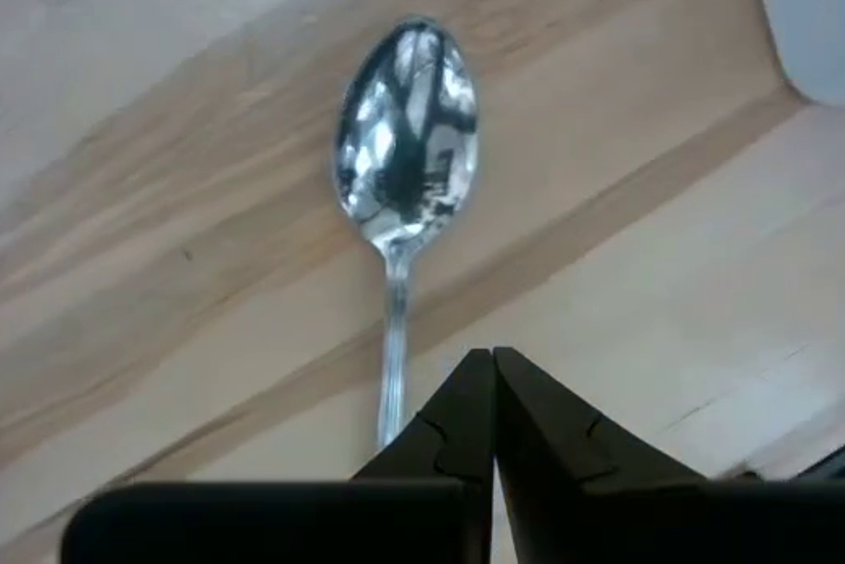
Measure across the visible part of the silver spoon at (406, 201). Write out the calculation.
True size ≈ 10.2 cm
Opposite edges: (406, 22), (406, 370)
Size in the image = 370 - 22 = 348 px
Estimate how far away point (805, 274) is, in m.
0.189
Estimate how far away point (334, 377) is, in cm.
16.8
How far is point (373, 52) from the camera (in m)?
0.133
